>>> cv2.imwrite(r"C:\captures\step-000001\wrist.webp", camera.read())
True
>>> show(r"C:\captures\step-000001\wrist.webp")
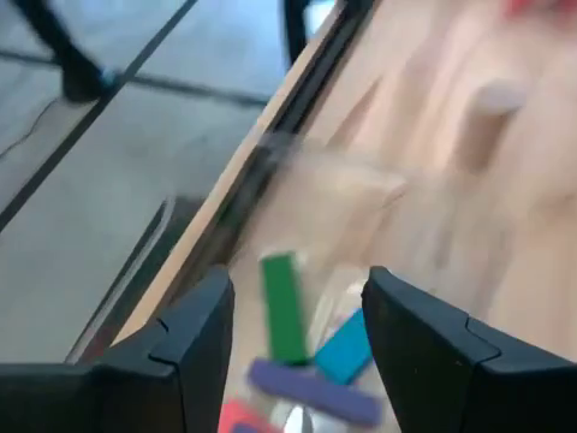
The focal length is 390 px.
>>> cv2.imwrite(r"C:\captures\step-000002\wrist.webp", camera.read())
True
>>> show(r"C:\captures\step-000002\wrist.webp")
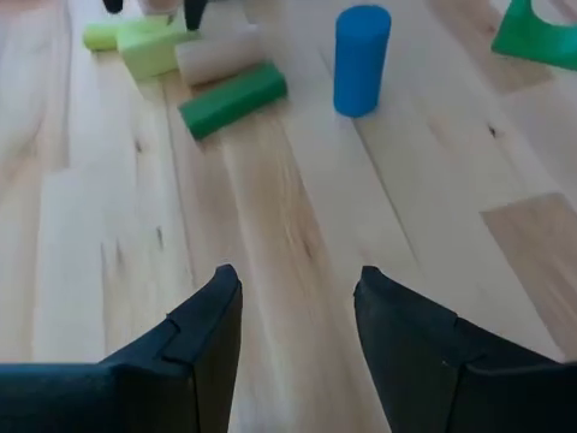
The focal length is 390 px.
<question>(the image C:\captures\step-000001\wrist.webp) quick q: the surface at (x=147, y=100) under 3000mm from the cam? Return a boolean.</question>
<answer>true</answer>
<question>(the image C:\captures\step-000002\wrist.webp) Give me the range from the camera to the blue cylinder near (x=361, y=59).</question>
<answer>about 222mm</answer>
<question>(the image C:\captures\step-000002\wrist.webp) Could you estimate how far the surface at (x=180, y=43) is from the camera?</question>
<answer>about 274mm</answer>
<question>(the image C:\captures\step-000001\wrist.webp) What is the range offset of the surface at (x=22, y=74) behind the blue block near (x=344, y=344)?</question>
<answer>about 1778mm</answer>
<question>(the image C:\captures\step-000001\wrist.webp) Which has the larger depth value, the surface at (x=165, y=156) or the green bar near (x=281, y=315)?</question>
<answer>the surface at (x=165, y=156)</answer>
